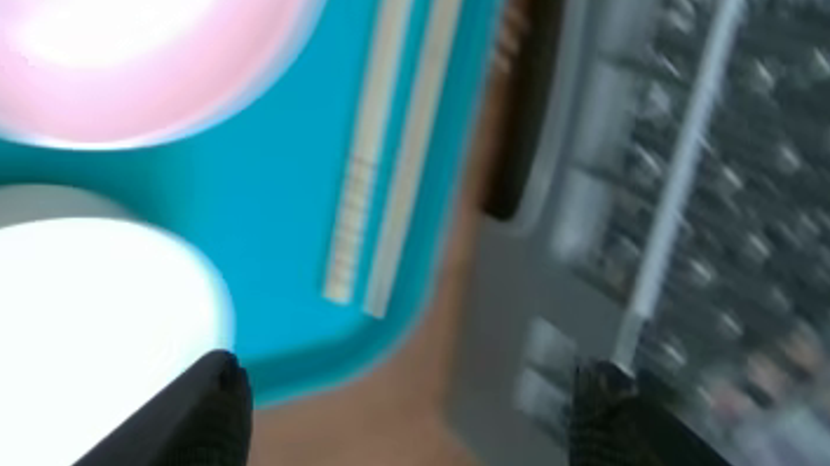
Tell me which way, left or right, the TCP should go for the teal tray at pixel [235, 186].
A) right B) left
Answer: B)
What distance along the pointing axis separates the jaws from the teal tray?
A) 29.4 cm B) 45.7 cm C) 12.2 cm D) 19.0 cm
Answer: D)
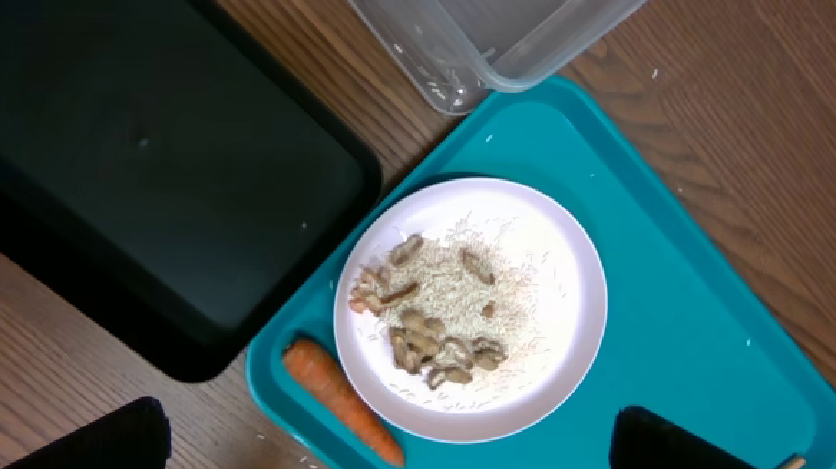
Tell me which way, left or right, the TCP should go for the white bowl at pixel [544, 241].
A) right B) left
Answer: A)
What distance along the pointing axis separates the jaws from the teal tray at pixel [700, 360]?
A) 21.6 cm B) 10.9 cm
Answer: A)
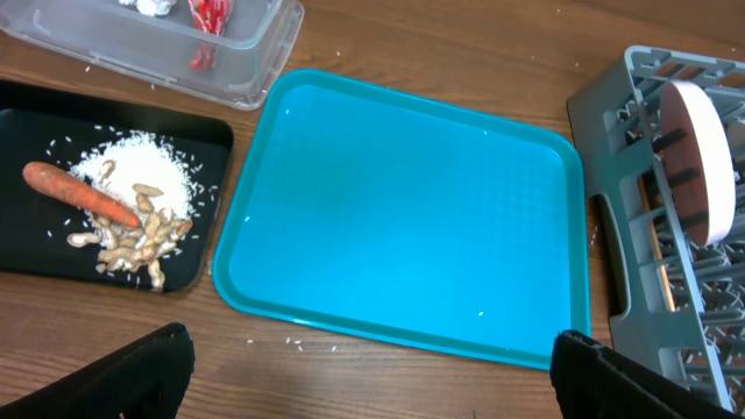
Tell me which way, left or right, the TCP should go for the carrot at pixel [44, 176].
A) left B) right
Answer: A)
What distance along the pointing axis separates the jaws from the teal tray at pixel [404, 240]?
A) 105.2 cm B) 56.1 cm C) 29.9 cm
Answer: C)
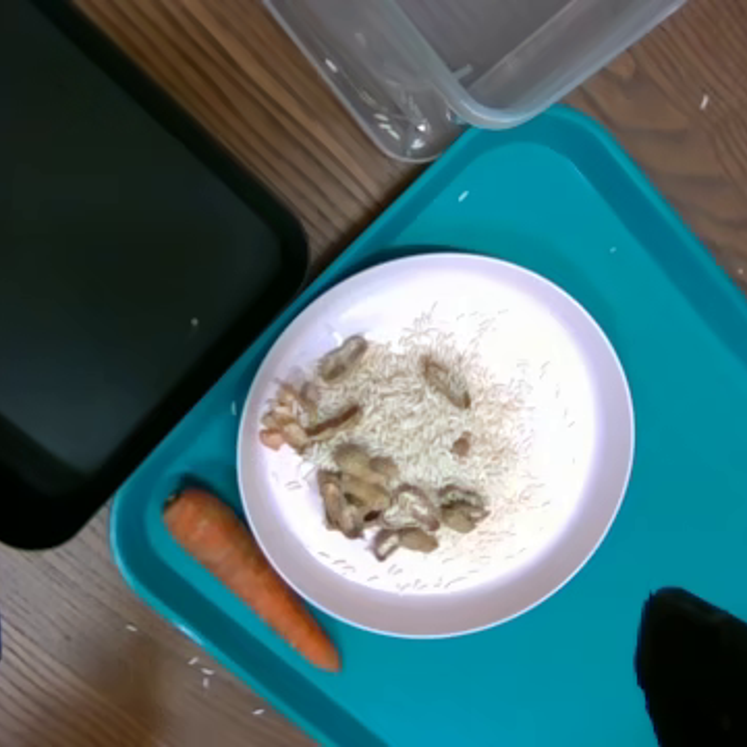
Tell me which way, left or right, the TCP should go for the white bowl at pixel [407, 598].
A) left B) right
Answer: B)
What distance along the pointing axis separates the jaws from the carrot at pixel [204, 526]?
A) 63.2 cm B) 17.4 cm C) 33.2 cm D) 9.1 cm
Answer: B)
